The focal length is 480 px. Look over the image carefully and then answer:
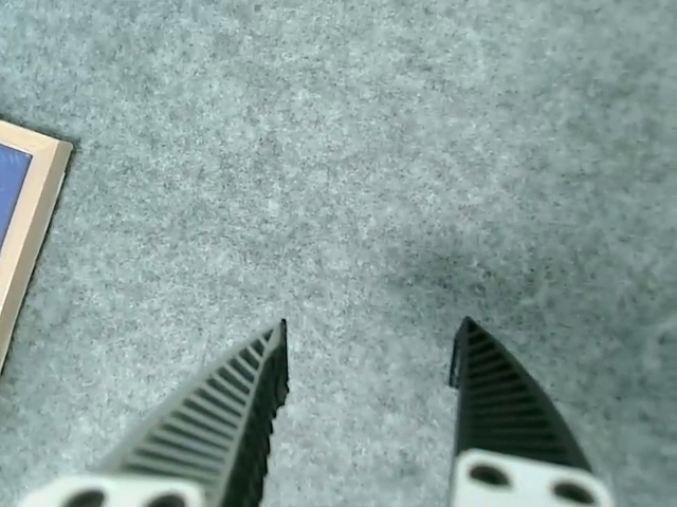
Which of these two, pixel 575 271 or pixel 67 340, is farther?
pixel 67 340

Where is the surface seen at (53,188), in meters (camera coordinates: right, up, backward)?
(-0.105, 0.023, -0.185)

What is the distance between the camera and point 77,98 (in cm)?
18.5

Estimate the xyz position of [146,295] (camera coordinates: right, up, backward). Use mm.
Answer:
(-69, -18, -184)

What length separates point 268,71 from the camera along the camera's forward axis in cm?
17.7

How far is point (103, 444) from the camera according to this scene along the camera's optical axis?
7.39 inches

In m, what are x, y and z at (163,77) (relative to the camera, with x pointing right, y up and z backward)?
(-0.062, 0.064, -0.181)

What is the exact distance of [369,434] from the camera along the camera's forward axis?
17.3cm

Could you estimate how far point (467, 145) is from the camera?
0.547 ft

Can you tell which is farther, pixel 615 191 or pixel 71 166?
pixel 71 166

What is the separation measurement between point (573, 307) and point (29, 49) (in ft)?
0.73

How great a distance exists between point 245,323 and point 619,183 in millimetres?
138

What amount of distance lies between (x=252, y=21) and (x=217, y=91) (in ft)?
0.09

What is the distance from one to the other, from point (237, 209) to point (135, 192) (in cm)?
4.0

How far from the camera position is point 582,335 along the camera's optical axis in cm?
16.4

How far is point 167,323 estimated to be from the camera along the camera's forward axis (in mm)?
183

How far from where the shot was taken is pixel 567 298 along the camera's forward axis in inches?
6.45

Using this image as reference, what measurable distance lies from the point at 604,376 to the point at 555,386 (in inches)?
0.66

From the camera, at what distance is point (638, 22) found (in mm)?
160

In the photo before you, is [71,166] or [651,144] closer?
[651,144]

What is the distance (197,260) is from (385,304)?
0.07 meters
